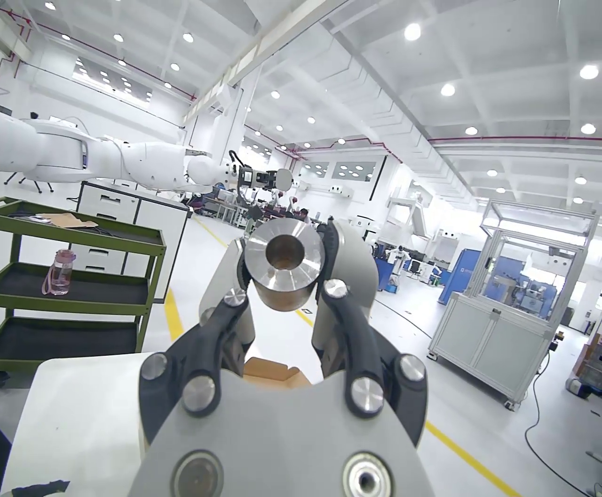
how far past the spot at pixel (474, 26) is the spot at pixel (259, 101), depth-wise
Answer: Roughly 342 cm.
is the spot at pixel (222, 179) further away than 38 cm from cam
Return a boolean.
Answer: True
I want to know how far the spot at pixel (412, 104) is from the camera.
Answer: Roughly 402 cm.
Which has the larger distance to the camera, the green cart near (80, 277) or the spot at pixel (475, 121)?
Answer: The spot at pixel (475, 121).
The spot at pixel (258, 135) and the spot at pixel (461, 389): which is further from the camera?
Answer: The spot at pixel (258, 135).
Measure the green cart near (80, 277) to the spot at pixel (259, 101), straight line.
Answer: Roughly 587 cm.
